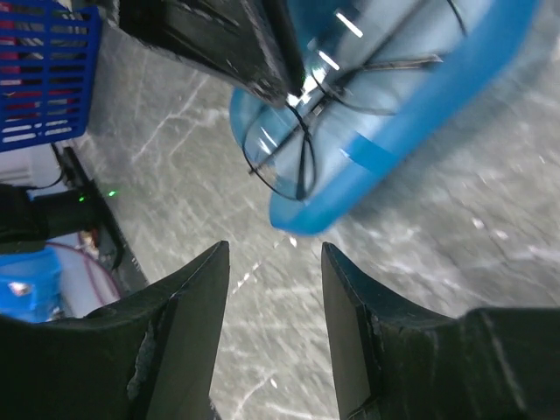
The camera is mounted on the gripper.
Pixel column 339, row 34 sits 7 in from the camera.
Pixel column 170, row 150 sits 13 in from the camera.
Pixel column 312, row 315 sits 10 in from the camera.
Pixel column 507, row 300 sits 6 in from the camera.
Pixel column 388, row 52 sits 7 in from the camera.
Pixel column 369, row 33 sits 7 in from the camera.
